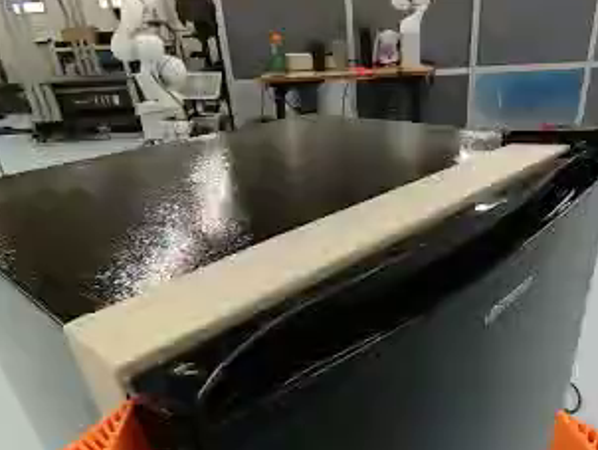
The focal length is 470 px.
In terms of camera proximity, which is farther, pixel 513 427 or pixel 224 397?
pixel 513 427

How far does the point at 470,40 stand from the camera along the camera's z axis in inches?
133.97

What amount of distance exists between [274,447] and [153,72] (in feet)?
8.880

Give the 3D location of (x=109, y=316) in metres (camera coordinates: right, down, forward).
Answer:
(-0.079, 0.040, 0.211)

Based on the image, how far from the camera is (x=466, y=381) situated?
28.5cm

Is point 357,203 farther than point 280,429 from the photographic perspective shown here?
Yes

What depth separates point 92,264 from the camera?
26.7 centimetres

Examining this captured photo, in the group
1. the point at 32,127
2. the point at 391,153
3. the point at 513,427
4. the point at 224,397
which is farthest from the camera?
the point at 32,127

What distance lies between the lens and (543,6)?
330.3 centimetres

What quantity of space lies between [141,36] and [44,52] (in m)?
5.770

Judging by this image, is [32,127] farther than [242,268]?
Yes

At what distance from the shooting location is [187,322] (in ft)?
0.649

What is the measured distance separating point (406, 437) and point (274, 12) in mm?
3303

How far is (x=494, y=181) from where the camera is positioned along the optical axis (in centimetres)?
34.7

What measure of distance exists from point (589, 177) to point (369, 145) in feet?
0.676

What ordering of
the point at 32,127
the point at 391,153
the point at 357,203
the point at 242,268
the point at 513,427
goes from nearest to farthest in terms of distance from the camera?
1. the point at 242,268
2. the point at 357,203
3. the point at 513,427
4. the point at 391,153
5. the point at 32,127

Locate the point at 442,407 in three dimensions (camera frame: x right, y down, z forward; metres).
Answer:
(0.089, 0.113, 0.271)

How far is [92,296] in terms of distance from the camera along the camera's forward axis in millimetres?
232

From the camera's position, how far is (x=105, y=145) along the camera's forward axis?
211.43 inches

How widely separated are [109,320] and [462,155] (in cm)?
33.1

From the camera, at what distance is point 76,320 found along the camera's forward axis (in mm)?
211

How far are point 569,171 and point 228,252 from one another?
283 millimetres

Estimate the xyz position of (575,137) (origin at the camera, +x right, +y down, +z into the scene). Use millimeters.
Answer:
(257, -82, 430)
